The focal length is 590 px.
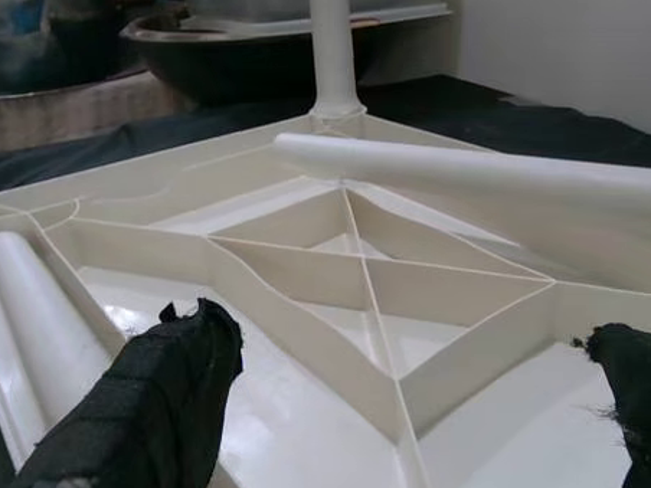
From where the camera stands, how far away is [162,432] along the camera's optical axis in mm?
74

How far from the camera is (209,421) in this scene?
0.295ft

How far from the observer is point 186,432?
0.081m

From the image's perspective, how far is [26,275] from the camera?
33.8cm

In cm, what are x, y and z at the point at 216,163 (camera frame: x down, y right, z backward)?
(-6.1, -8.1, -45.5)

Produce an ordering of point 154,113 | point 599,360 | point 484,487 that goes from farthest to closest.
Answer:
point 154,113, point 484,487, point 599,360

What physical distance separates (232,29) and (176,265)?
0.408 meters

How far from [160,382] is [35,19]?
3.085ft

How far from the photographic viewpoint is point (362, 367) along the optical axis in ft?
0.795

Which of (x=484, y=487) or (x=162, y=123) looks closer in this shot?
(x=484, y=487)

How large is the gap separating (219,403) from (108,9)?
3.237 ft

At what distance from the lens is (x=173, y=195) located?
44.1 cm

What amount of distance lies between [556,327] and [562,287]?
2.0 centimetres

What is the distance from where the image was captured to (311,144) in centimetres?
40.5

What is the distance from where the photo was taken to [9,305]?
314mm

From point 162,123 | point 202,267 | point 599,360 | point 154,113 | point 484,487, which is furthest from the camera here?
point 154,113

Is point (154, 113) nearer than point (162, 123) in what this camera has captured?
No

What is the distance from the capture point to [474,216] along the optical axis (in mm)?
378

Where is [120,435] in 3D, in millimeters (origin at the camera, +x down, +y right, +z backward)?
(21, -23, -66)

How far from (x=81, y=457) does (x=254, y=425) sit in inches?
7.42

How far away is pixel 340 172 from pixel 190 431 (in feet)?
1.057

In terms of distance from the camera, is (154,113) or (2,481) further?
(154,113)

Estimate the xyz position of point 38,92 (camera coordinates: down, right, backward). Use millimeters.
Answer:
(-217, -409, -887)
